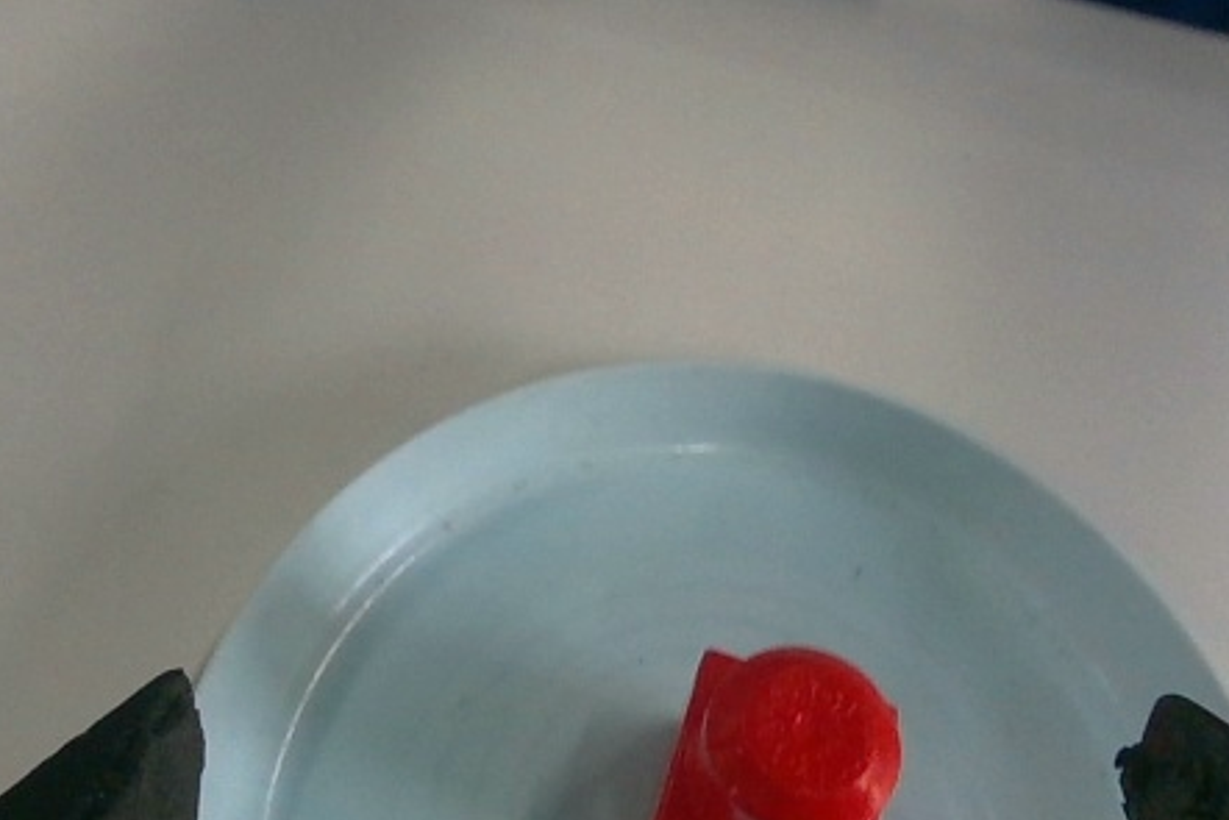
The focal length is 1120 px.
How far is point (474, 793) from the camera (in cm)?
20.0
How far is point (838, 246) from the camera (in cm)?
28.0
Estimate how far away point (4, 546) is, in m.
0.229
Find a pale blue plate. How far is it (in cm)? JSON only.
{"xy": [465, 693], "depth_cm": 21.0}
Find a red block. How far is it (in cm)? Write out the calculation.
Position in the image: (777, 782)
Endpoints: (674, 751), (880, 818)
Size in the image = √((880 - 674)² + (818 - 751)²) = 217 px
Physical size ≈ 3.1 cm
Depth = focal length × physical size / size in the image = 1120 × 3.1 / 217 = 16.0 cm
